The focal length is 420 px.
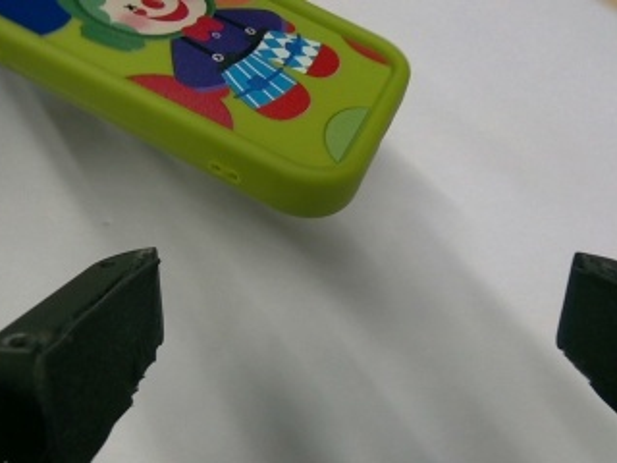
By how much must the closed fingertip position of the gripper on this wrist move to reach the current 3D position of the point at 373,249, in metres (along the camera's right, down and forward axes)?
(0.014, -0.001, 0.053)

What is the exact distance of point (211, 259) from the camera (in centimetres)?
15.9

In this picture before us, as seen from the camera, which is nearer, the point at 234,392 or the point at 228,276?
the point at 234,392

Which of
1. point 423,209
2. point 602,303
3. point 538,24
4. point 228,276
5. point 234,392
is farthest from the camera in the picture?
point 538,24

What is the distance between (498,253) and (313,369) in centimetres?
8.9

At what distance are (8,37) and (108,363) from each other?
8.5cm

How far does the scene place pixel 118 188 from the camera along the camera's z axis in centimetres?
17.3

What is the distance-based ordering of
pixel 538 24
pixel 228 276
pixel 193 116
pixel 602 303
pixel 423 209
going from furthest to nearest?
pixel 538 24 → pixel 423 209 → pixel 228 276 → pixel 193 116 → pixel 602 303

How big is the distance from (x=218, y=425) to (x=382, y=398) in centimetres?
5.3

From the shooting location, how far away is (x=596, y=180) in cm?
19.2

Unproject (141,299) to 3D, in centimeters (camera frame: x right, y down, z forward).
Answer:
(-3.1, 1.3, 7.9)

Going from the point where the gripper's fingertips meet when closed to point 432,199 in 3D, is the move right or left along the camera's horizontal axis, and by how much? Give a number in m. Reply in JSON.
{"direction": "right", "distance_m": 0.043}

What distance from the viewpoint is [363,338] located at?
147 millimetres

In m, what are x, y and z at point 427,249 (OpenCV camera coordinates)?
(0.048, 0.007, 0.167)

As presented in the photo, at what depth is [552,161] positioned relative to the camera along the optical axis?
0.20 meters

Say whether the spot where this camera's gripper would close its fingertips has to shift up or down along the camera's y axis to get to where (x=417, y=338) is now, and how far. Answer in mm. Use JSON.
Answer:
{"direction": "down", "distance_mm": 30}

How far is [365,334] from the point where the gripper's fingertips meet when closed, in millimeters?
46

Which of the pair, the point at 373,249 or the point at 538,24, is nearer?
the point at 373,249

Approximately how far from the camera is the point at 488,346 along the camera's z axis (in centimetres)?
14.8

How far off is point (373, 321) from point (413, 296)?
1.9cm

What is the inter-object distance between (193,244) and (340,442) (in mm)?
88

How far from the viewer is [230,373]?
13.8cm

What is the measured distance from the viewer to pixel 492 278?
162mm

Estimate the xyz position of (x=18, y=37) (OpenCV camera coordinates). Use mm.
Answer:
(-69, -46, 101)

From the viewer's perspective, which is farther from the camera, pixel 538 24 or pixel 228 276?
pixel 538 24

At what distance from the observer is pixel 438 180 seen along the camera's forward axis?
0.19 m

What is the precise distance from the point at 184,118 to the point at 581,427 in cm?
15.4
